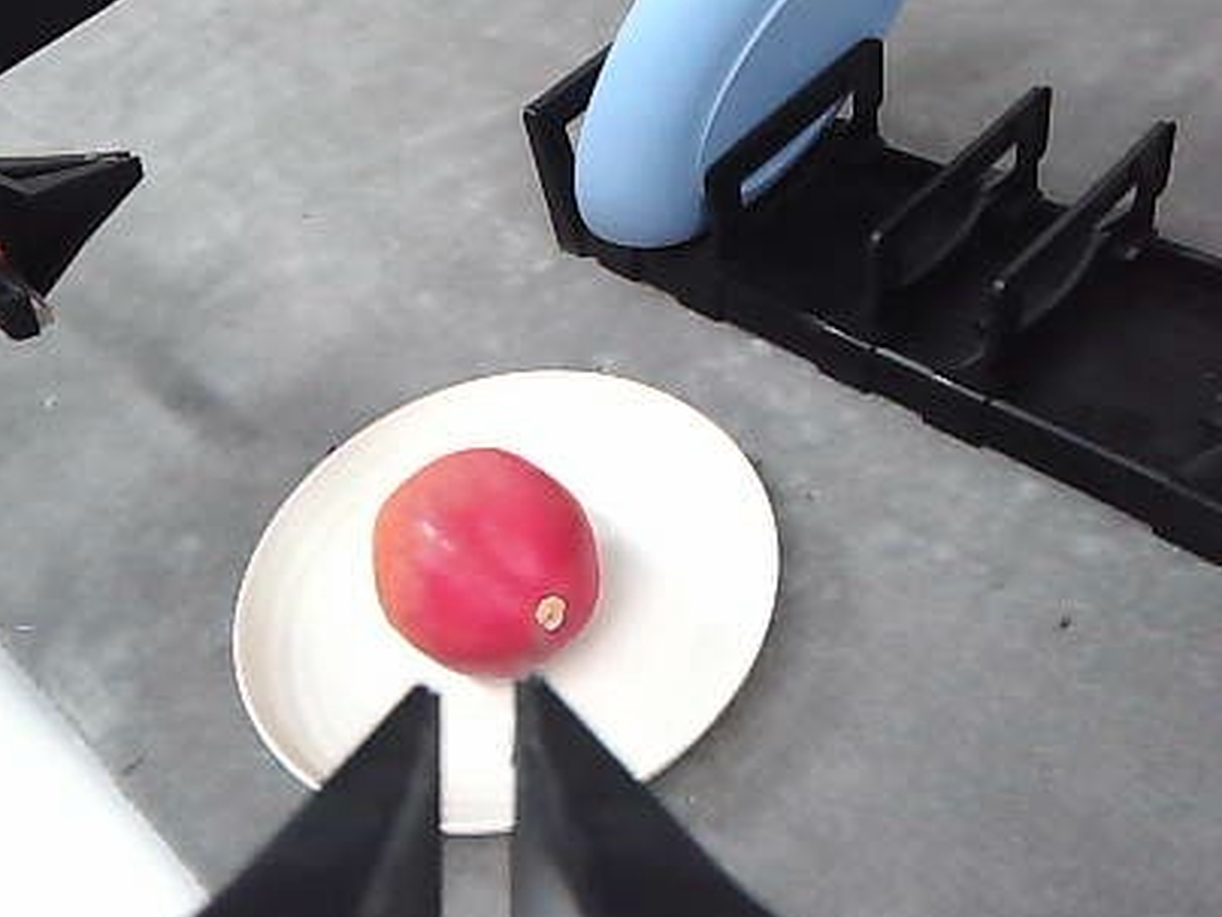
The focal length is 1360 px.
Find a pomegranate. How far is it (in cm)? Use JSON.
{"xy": [485, 543], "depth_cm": 44.7}
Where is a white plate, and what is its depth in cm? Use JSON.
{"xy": [673, 497], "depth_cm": 51.4}
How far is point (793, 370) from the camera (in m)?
0.561
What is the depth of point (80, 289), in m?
0.732
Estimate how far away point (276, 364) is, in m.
0.648
